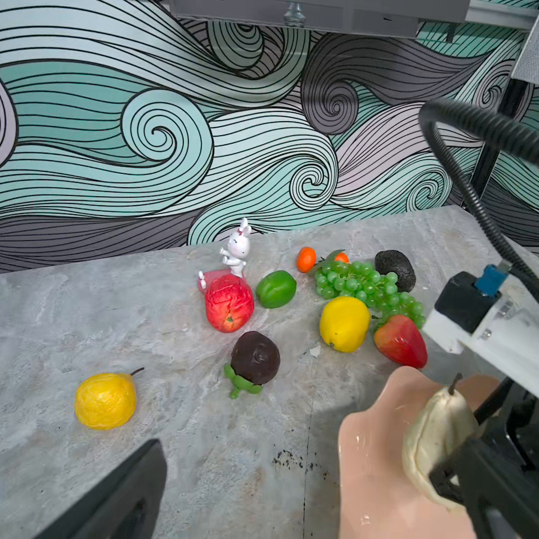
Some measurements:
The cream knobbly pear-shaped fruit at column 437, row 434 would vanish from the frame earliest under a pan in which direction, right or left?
left

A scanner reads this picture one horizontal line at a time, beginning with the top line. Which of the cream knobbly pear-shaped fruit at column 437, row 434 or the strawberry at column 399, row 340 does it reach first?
the strawberry

